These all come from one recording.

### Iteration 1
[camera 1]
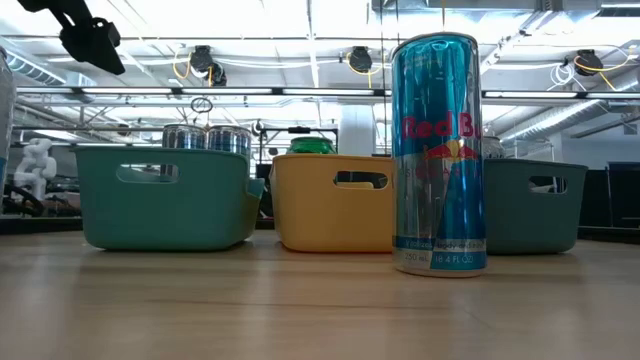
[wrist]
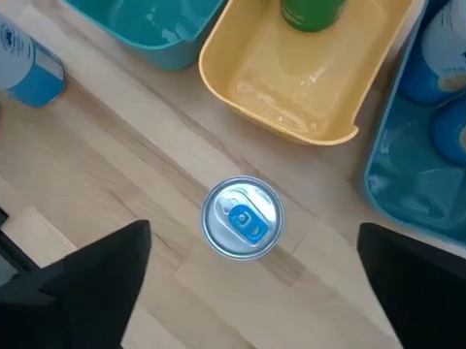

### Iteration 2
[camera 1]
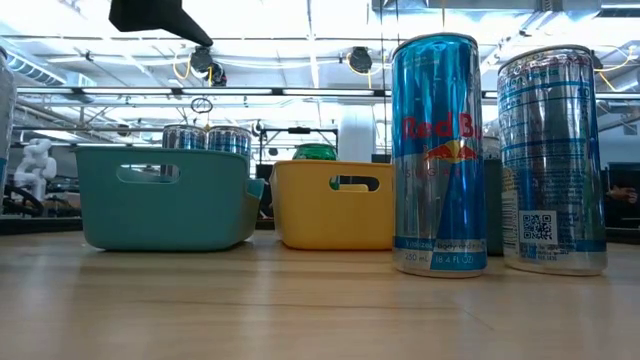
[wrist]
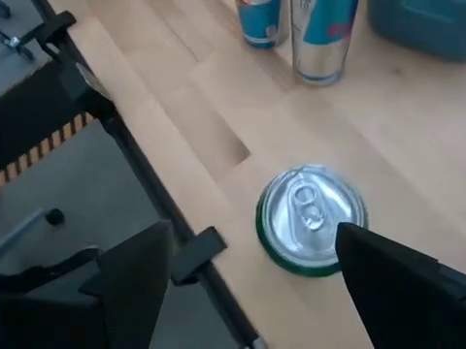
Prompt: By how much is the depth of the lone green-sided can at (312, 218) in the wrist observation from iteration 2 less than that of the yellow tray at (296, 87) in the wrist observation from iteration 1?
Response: 158 millimeters.

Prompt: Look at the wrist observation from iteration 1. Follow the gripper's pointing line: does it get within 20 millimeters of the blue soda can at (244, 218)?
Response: No.

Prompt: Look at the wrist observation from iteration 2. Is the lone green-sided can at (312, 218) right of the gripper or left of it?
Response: Right.

